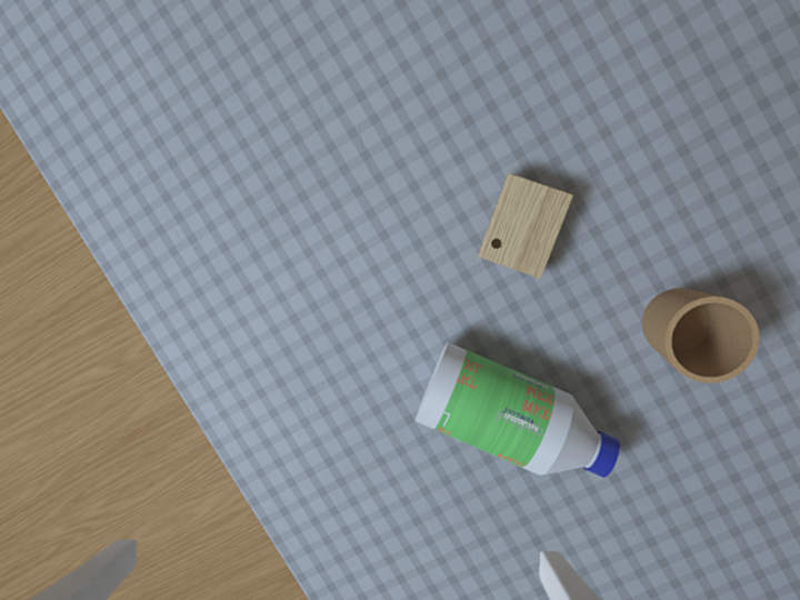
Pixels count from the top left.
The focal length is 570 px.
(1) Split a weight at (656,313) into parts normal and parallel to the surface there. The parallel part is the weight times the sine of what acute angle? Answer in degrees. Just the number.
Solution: 88
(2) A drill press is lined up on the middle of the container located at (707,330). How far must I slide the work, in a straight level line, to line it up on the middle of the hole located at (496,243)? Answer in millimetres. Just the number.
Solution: 147
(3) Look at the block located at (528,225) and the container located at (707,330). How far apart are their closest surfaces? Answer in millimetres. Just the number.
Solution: 82
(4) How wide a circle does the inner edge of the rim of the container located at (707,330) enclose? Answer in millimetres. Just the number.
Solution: 48
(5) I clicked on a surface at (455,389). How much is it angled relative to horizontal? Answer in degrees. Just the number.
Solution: 19
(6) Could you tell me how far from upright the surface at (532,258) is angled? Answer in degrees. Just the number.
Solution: 90
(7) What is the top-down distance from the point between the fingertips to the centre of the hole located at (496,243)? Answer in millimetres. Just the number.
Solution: 66
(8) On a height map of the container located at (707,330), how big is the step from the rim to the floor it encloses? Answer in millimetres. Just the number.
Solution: 59
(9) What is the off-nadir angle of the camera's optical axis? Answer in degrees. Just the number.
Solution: 12
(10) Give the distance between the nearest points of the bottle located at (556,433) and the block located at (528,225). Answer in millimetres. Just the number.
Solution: 67
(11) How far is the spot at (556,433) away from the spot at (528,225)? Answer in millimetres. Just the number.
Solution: 144
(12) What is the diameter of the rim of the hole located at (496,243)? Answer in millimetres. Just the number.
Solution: 8
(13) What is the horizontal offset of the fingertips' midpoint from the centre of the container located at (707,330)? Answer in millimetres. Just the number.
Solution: 175
